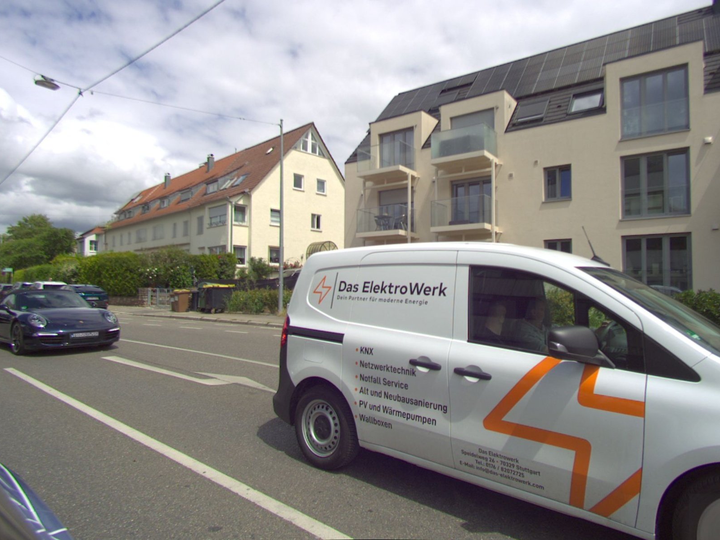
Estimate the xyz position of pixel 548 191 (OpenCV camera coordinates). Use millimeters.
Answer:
(7383, -2983, 17246)

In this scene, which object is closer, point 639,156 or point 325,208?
point 639,156

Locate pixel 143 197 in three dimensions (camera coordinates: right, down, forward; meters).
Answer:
(-27.95, -9.19, 59.33)

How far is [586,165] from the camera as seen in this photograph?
1611 cm

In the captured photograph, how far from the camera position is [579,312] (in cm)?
247

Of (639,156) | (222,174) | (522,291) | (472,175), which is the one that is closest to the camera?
(522,291)

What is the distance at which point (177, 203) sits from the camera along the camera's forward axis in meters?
43.5

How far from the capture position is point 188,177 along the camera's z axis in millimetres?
50726

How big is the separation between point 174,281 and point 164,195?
73.0ft

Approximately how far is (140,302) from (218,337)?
1690 cm

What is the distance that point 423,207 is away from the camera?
2015 centimetres

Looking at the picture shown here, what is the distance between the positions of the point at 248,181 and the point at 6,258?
122 feet

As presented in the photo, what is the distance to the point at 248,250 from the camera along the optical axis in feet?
108

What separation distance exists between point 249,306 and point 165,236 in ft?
89.9

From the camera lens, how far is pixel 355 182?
74.1 feet

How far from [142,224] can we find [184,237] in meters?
10.6

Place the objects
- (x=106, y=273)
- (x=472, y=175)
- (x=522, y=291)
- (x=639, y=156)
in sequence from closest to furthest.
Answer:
(x=522, y=291) < (x=639, y=156) < (x=472, y=175) < (x=106, y=273)

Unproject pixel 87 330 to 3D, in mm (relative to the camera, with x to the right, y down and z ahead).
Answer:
(-5757, 1248, 9761)

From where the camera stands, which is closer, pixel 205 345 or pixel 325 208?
pixel 205 345

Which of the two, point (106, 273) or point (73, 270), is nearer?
point (106, 273)

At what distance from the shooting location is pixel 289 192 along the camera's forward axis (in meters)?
35.0

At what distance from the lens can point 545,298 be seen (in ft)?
8.48

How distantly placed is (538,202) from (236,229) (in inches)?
860
